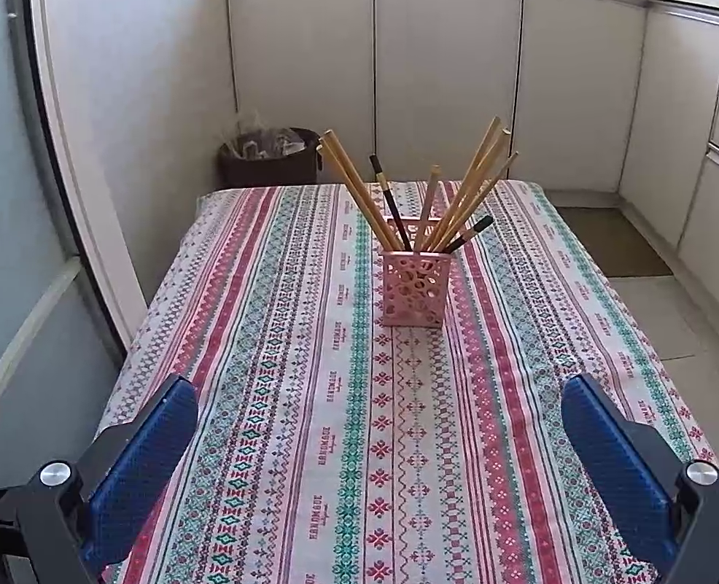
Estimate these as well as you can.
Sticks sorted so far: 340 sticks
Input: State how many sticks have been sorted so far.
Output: So far, 340 sticks have been sorted.
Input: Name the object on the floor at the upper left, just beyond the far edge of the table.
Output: A dark bin with a plastic bag
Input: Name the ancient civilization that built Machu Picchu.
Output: The Inca
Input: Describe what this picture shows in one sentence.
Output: A two-fingered gripper faces a table covered with a patterned striped cloth, on which a pink perforated holder full of thin wooden sticks stands, with pale panels and a dark bin behind it.
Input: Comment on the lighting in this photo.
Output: The scene is lit by fairly soft, even light, with no harsh shadows on the table.
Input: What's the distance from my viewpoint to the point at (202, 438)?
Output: 38.0 centimetres
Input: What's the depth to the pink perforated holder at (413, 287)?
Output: 46.6 centimetres
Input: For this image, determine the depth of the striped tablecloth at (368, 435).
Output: 38.5 centimetres
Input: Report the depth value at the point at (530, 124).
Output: 117.4 centimetres
